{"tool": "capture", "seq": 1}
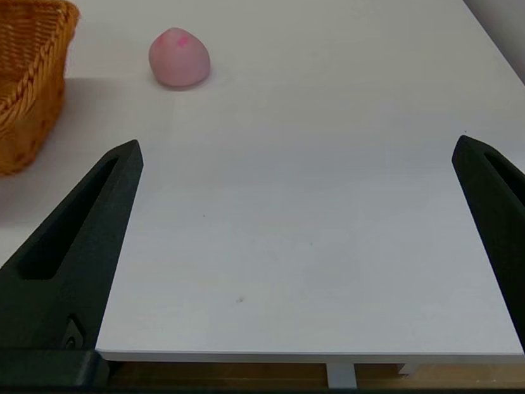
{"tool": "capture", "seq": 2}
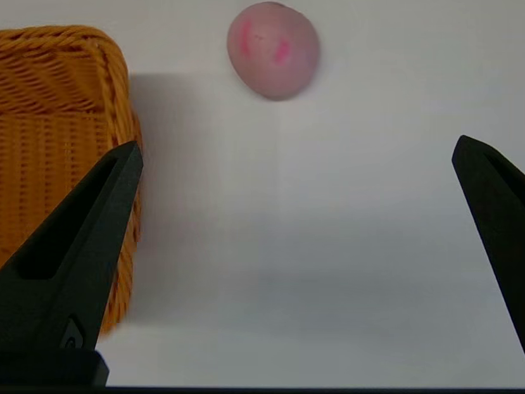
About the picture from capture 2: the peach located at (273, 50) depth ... 28.6 cm
